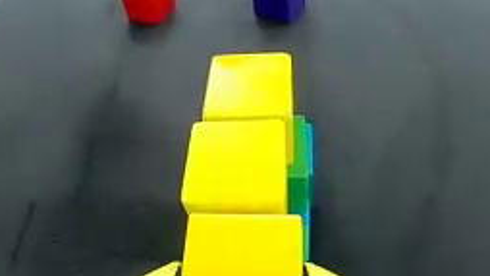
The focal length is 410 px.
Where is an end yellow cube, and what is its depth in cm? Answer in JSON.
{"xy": [249, 85], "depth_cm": 14.3}
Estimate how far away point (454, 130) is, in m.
0.226
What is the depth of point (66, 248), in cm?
20.2
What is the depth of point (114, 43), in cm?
31.2
